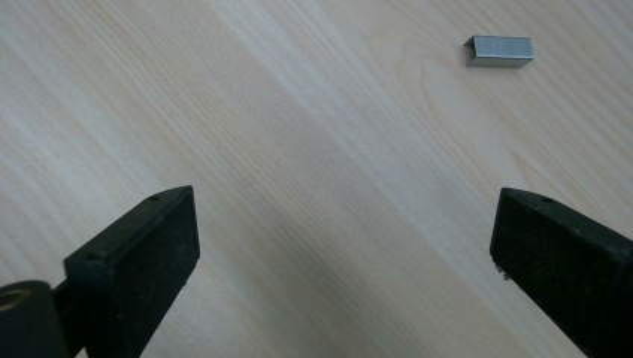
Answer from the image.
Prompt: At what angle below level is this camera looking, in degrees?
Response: 77

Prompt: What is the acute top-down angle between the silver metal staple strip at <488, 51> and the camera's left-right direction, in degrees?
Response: 2

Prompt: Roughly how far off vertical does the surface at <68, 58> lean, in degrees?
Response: 90

